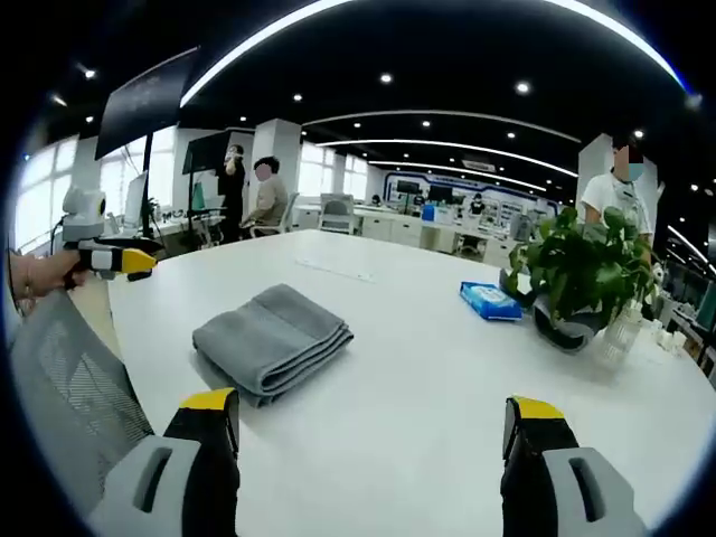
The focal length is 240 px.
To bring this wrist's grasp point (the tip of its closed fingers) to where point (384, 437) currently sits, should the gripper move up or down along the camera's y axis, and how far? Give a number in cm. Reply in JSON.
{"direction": "down", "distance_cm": 9.9}

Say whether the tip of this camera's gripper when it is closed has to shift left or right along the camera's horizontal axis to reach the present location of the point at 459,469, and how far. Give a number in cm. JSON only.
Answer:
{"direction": "right", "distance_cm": 7.6}

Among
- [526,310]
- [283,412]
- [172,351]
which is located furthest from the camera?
[526,310]

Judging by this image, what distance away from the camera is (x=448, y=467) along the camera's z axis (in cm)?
16.5

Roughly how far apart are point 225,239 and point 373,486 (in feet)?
8.564

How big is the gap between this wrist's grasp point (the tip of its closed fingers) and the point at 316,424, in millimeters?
136

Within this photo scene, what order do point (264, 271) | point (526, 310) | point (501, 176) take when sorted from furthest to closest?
point (501, 176)
point (264, 271)
point (526, 310)

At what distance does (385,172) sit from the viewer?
5982mm

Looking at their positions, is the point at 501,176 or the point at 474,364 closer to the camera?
the point at 474,364

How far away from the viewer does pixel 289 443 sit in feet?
0.588

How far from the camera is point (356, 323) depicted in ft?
1.371

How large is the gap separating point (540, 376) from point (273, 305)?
0.451m

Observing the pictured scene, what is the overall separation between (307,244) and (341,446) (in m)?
0.931

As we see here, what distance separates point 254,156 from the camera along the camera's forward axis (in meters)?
3.356

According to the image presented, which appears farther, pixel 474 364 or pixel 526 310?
pixel 526 310

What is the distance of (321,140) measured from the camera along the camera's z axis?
480.2 cm

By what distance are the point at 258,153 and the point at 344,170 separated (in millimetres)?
2843

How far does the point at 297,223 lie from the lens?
3.185 meters

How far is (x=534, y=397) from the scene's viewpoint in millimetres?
246

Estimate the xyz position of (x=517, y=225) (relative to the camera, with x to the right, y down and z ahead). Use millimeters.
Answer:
(2177, -864, 2867)

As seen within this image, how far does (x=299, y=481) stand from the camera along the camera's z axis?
142mm

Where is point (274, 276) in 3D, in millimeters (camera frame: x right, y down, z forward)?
(-251, -21, 598)

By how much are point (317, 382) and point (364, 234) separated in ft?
9.235

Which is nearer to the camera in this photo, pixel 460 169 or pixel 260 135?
pixel 260 135

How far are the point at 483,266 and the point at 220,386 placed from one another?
41.71 inches

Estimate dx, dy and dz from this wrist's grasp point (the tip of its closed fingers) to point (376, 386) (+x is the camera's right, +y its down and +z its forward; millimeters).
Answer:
(-1, 71, 146)

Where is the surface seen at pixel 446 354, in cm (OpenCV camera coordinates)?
(12.6, 11.1, 35.1)
